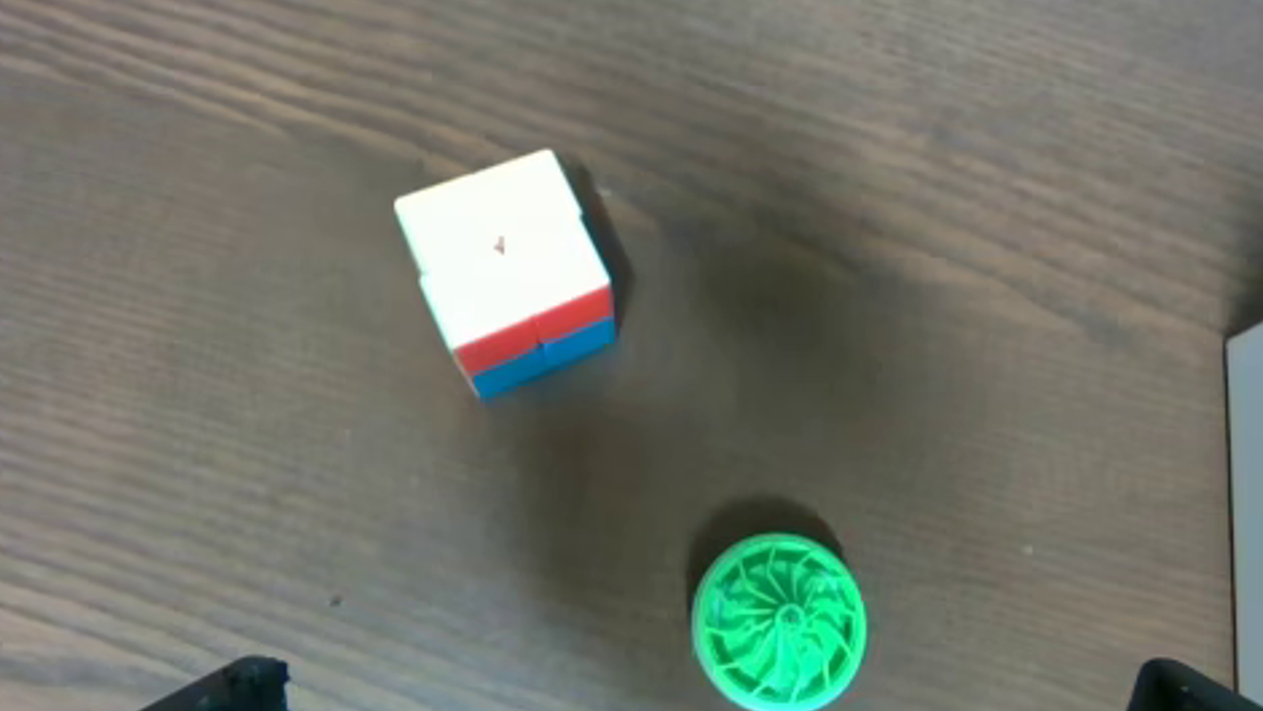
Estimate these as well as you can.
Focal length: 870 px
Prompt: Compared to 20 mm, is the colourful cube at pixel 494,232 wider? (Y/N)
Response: Y.

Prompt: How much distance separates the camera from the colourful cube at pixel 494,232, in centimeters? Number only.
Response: 24.9

